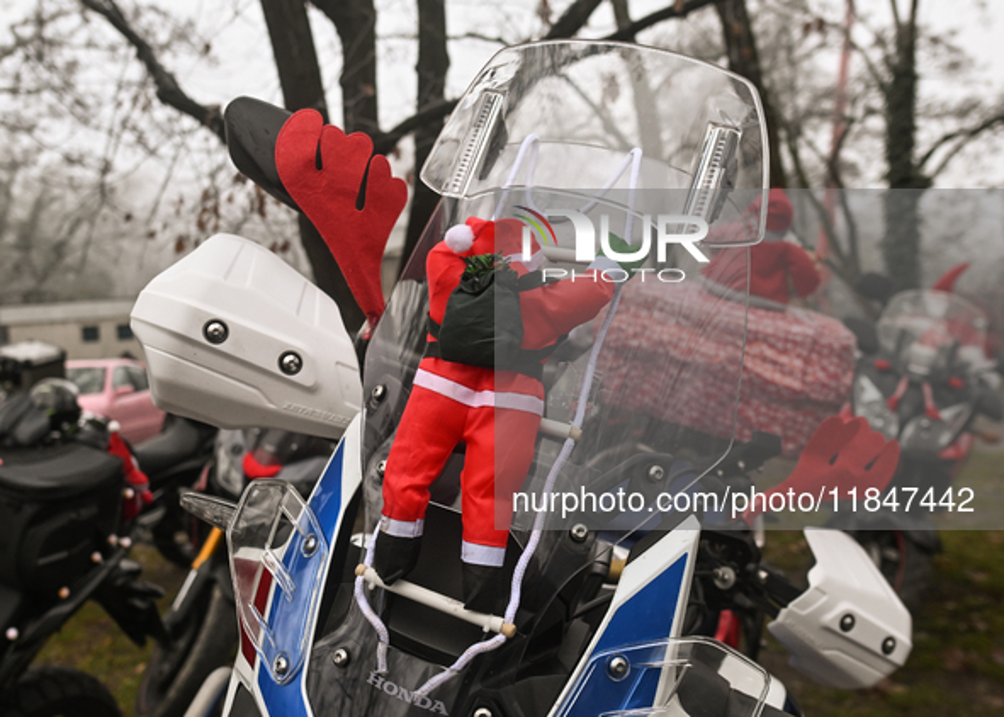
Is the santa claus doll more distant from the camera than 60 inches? No
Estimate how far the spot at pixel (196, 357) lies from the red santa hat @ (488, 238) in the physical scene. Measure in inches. 12.0 inches
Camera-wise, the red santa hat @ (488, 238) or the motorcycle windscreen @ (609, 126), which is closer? The red santa hat
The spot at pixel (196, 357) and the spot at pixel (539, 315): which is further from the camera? The spot at pixel (196, 357)
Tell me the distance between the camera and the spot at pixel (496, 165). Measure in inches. 36.2 inches
